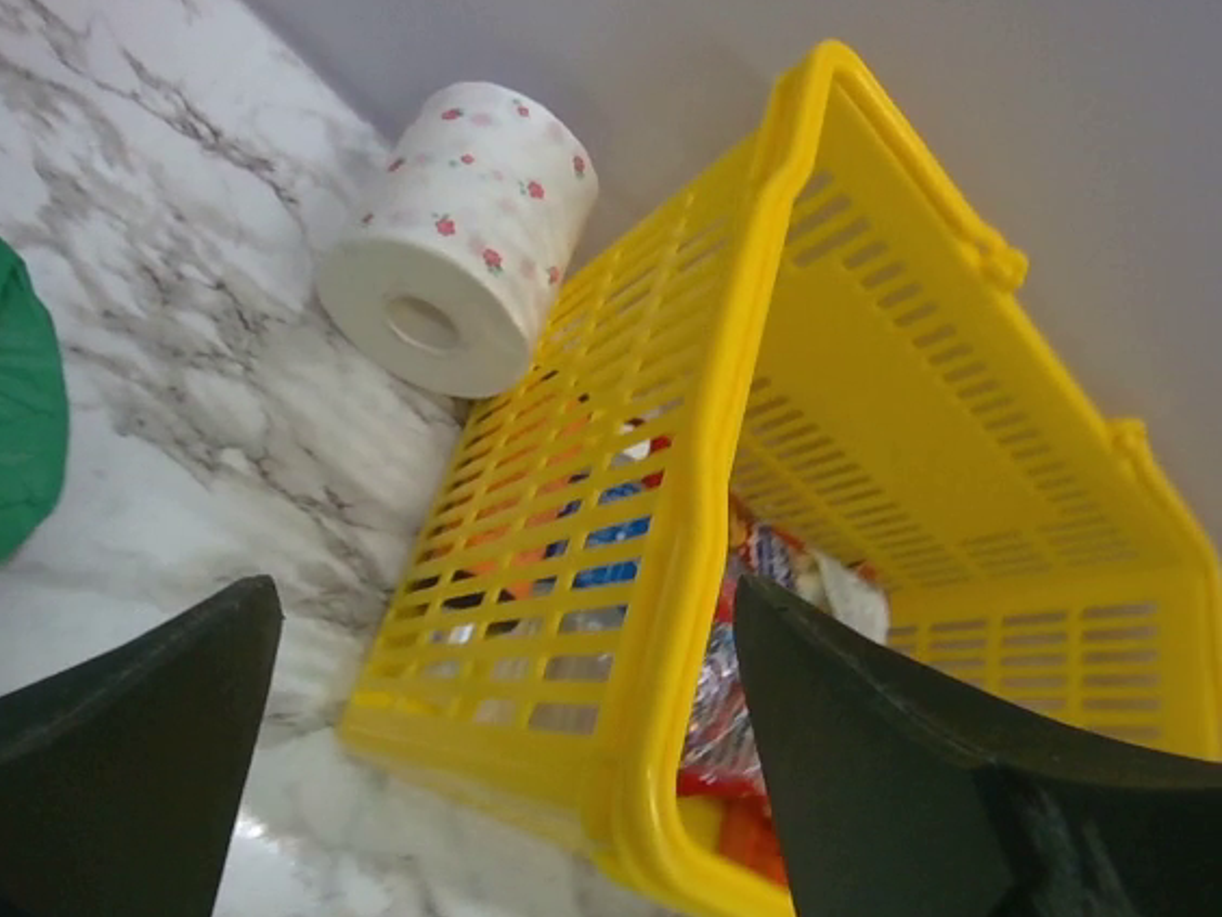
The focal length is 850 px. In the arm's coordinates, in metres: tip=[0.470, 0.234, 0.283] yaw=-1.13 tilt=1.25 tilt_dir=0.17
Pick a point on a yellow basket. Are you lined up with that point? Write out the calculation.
Yellow basket: pixel (856, 369)
Where the gripper would land if lowered vertically: (113, 674)
Gap right in the picture ~ 0.315 m
Gap up in the picture ~ 0.163 m
Picture right, in the arm's axes = (cos(yaw), sin(yaw)) = (cos(-1.13), sin(-1.13)) = (0.427, -0.904)
Picture up, in the arm's axes = (-sin(yaw), cos(yaw)) = (0.904, 0.427)
Move = gap right * picture right + gap up * picture up = 0.315 * (0.427, -0.904) + 0.163 * (0.904, 0.427) = (0.282, -0.215) m
New position = tip + move = (0.470, 0.234) + (0.282, -0.215) = (0.752, 0.019) m
Length of the move = sqrt(0.282**2 + (-0.215)**2) = 0.355 m
Lined up (within 0.02 m)? 0.355 >= 0.02, so no
